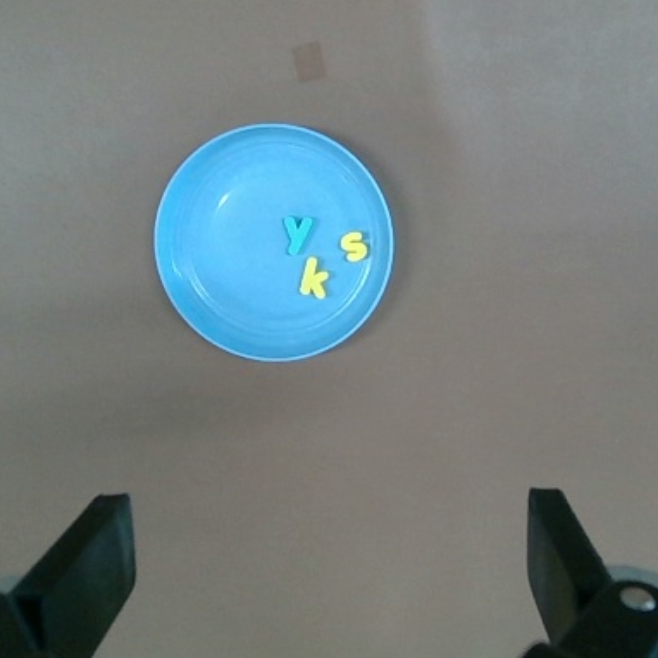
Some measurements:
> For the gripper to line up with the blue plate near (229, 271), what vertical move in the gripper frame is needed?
Up by 1 centimetre.
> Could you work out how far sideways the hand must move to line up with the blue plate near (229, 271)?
Left by 12 centimetres.
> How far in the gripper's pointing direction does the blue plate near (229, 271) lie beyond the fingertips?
41 centimetres.
